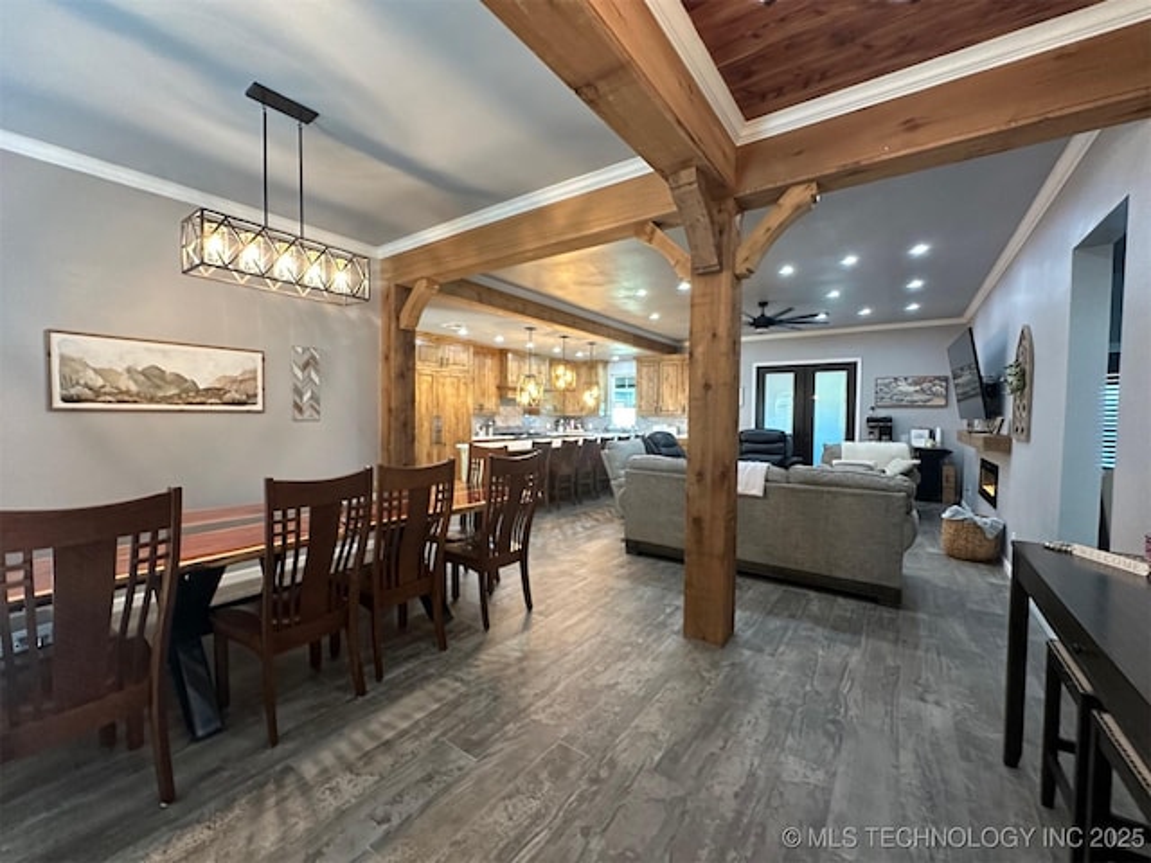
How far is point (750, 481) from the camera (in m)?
3.76
